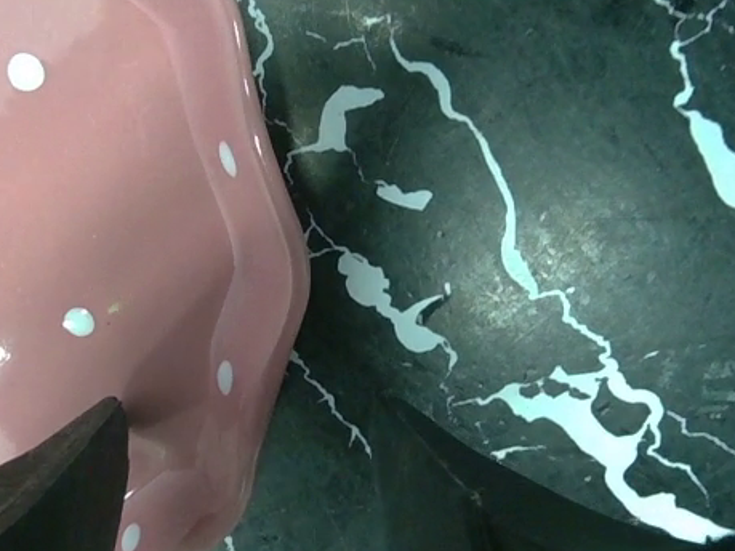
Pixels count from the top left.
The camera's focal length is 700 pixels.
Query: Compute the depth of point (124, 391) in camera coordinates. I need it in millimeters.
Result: approx. 143 mm
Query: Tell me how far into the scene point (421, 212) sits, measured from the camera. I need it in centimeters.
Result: approx. 14.8 cm
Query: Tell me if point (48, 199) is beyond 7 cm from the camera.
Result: yes
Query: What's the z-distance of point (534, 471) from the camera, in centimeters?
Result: approx. 16.3 cm
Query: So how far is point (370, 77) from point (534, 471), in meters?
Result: approx. 0.094 m
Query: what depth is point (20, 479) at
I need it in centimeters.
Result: approx. 8.8 cm
